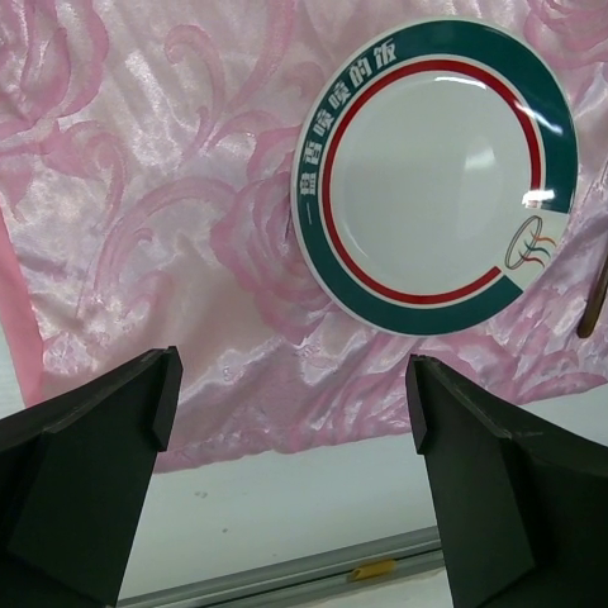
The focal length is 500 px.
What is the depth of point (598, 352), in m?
0.419
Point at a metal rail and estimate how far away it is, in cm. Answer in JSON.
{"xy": [285, 569], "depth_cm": 41.5}
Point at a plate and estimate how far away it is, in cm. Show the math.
Position in the image: (437, 176)
Edges: (368, 323), (500, 31)
Size in the image = √((500 - 368)² + (323 - 31)²) = 320 px
Physical size ≈ 19.6 cm
Depth = focal length · physical size / size in the image = 500 · 19.6 / 320 = 30.6 cm
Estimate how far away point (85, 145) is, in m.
0.274
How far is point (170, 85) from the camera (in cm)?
27.7
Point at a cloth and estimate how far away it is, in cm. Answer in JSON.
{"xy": [133, 190], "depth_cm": 28.7}
